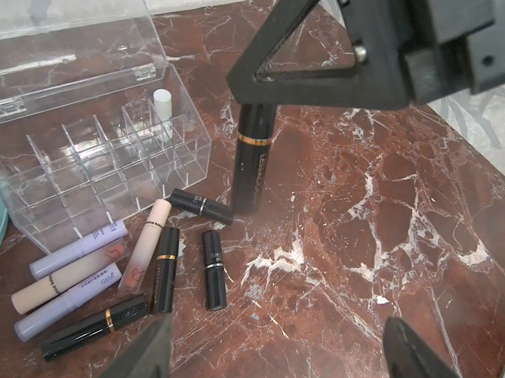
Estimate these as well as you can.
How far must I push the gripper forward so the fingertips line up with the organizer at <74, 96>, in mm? About 210 mm
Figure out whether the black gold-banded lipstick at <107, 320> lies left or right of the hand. Left
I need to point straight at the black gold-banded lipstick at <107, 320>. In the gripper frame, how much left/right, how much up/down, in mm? Left: 145 mm, then down: 129 mm
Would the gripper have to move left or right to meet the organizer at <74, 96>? Left
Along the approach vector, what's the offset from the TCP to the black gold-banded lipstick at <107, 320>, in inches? About 4.0 in
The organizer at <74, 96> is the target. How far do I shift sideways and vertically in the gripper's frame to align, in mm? Left: 193 mm, then up: 27 mm
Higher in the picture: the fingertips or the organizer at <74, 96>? The organizer at <74, 96>
